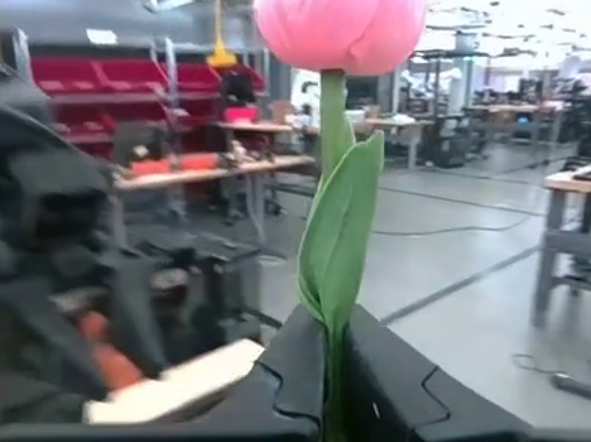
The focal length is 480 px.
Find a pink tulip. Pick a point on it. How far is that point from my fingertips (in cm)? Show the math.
Where the fingertips would meet: pixel (332, 321), depth ≈ 10.9 cm
Pink tulip: pixel (339, 14), depth ≈ 8.7 cm
Ahead = object depth − fingertip depth = 8.7 − 10.9 = -2.2 cm
Right of the fingertips ≈ -0.1 cm
Down from the fingertips ≈ -5.9 cm
Straight-line distance = √(ahead² + right² + down²) = √((-2.2)² + (-0.1)² + (-5.9)²) = 6.3 cm
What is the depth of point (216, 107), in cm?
435.8
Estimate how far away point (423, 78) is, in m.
5.62
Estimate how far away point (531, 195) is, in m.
4.92
